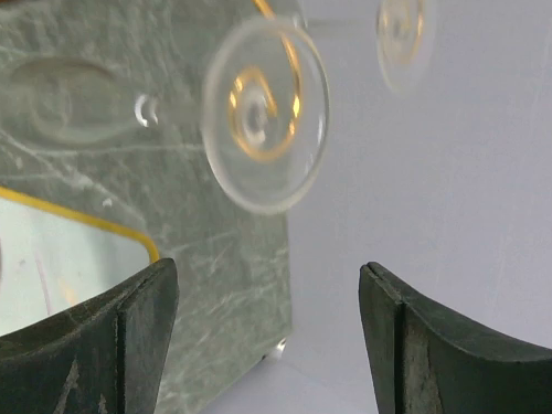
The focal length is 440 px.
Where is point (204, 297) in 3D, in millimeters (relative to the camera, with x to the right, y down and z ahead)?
(-91, 116, 553)

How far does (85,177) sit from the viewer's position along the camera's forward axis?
398 mm

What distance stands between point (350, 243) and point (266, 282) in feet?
0.478

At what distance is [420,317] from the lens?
0.091 meters

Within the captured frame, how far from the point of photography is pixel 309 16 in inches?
19.36

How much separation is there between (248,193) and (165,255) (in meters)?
0.350

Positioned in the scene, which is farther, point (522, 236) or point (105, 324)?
point (522, 236)

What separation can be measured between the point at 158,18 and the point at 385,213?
0.322 metres

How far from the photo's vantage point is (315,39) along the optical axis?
1.634 ft

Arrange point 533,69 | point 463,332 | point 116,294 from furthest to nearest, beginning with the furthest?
point 533,69 > point 116,294 > point 463,332

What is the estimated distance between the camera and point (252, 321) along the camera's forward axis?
64.0 centimetres

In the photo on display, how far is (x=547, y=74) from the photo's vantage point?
1.162 feet

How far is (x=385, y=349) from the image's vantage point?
0.113 meters

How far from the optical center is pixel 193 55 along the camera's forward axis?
450 millimetres

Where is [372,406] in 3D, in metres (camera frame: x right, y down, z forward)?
(0.141, 0.291, 0.621)

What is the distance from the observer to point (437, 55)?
41.0 centimetres

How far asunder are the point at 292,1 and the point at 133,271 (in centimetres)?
36.4

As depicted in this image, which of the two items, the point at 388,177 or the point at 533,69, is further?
the point at 388,177

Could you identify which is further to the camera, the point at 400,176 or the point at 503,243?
the point at 400,176

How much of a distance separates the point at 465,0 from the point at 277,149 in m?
0.304

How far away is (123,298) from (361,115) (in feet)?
1.410

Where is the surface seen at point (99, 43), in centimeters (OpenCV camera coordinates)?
(-15.2, -14.1, 37.7)

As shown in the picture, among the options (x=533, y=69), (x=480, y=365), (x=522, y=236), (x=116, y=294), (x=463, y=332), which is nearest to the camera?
(x=480, y=365)
